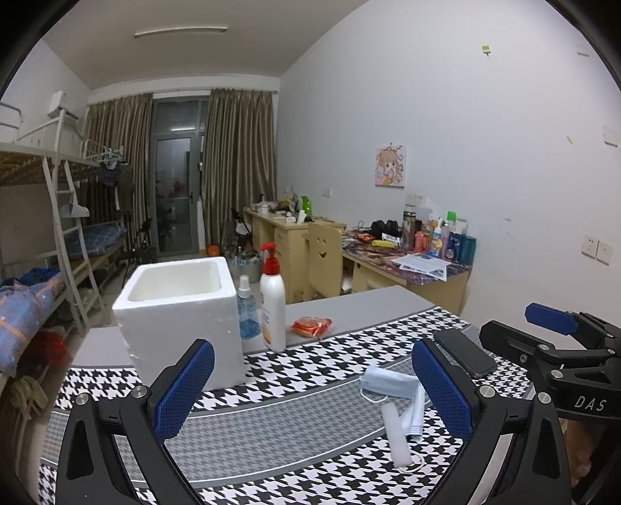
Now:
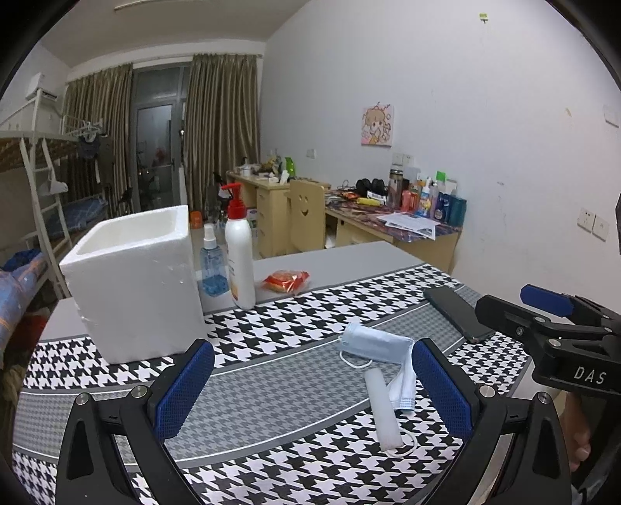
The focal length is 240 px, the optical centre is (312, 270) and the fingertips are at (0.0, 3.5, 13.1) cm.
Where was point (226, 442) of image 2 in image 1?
[266, 463]
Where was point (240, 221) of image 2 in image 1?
[275, 277]
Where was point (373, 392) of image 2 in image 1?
[388, 421]
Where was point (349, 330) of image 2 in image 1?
[369, 372]
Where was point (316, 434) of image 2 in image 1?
[342, 455]
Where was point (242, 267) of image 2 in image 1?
[276, 317]
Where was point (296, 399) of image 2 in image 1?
[324, 428]
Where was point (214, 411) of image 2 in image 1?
[254, 438]
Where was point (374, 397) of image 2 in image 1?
[389, 425]
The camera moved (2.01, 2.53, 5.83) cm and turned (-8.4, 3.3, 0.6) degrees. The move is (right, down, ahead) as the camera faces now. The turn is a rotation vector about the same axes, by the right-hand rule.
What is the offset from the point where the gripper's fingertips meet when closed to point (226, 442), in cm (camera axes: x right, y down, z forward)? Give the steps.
Same point in image 1: (266, 463)
Lens distortion: too large to triangulate
Estimated depth ≈ 17.9 cm
Right of the camera ≈ -8.5 cm
Down from the camera ≈ 16.9 cm
Offset = (right, down, depth) − fingertips = (-8.5, 16.9, 17.9) − (0.0, 3.5, 13.1) = (-8.5, 13.4, 4.8) cm
If I closed now, would that point be between the fingertips? no
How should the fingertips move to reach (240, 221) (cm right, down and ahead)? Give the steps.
Same point in image 1: (275, 277)
Lens distortion: too large to triangulate
Estimated depth ≈ 32.8 cm
Right of the camera ≈ -10.2 cm
Down from the camera ≈ -7.1 cm
Offset = (right, down, depth) − fingertips = (-10.2, -7.1, 32.8) − (0.0, 3.5, 13.1) = (-10.2, -10.6, 19.7) cm
If I closed now, would that point be between the fingertips? no
